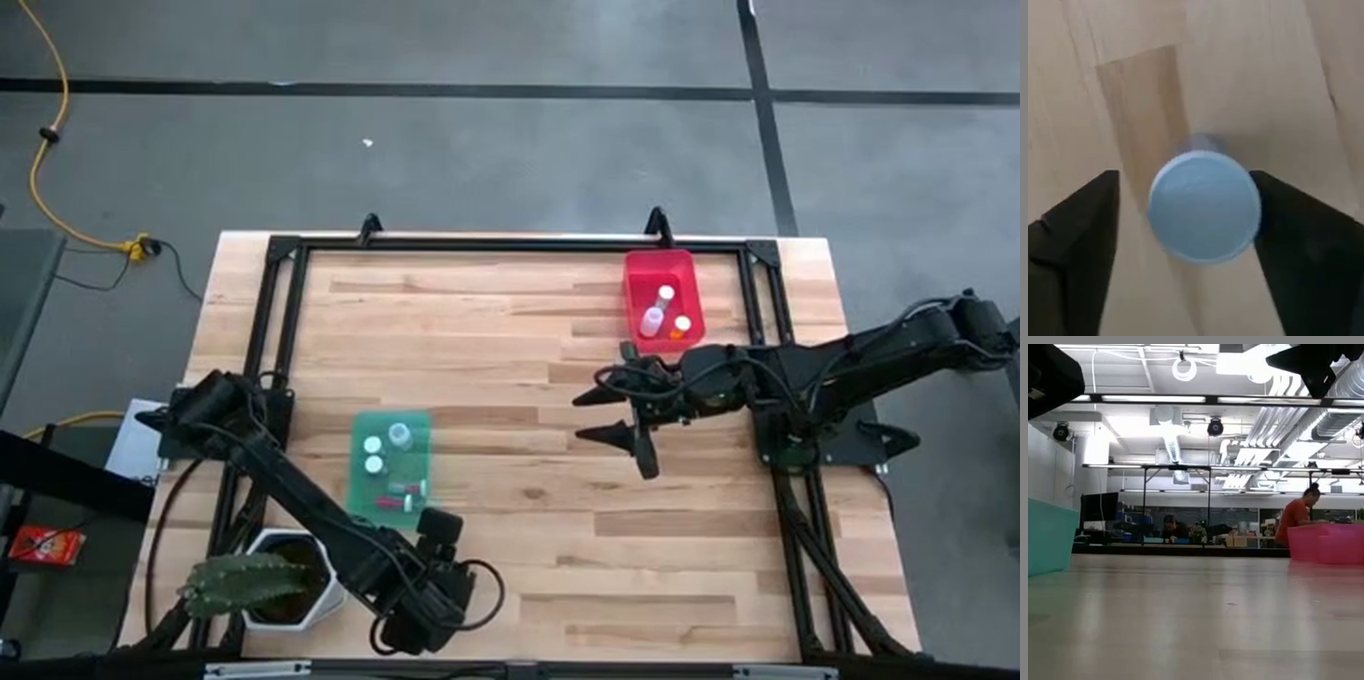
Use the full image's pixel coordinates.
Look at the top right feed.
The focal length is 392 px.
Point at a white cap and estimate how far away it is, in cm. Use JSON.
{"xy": [1204, 206], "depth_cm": 8.8}
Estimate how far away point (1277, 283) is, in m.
0.086
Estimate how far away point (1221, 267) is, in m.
0.156
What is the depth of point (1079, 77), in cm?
15.4
